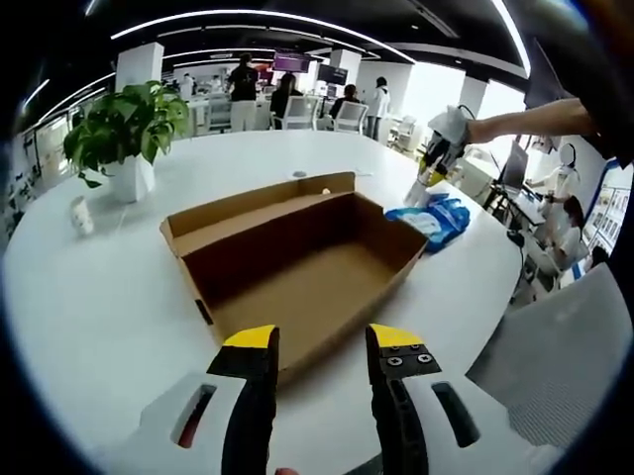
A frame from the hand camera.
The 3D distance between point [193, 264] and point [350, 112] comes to 316.7 cm.
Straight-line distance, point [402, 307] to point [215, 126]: 326.5 cm.
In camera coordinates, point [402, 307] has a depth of 29.2 cm.
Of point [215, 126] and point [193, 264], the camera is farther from point [215, 126].
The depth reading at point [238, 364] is 6.8 cm.
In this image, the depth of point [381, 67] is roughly 449.7 cm.
